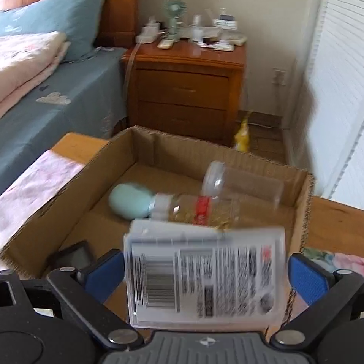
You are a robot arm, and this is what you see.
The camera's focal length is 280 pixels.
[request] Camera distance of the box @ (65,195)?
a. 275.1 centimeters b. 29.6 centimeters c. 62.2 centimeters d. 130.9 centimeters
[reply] b
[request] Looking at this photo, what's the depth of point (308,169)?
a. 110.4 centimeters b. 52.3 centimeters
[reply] a
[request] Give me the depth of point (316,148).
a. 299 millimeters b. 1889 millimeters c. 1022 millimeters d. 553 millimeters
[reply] c
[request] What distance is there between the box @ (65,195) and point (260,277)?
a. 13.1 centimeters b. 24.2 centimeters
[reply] b
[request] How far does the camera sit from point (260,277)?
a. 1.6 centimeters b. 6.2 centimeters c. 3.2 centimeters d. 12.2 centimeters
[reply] d
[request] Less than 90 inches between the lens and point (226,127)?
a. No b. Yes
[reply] b
